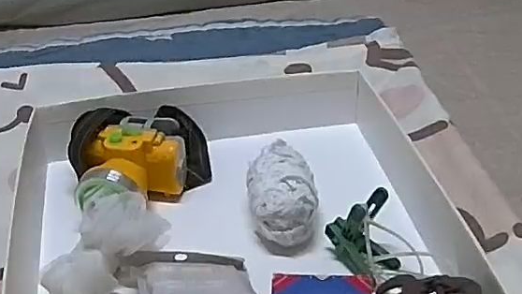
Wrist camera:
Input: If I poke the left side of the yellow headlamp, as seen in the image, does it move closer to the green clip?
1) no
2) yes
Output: 2
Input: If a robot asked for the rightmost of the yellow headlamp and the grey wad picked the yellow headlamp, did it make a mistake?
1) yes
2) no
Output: 1
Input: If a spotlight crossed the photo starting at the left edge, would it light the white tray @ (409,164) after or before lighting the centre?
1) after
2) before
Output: 1
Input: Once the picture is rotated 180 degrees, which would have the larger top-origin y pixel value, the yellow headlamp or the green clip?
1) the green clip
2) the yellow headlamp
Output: 2
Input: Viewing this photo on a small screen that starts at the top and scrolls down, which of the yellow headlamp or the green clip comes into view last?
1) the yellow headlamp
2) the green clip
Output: 2
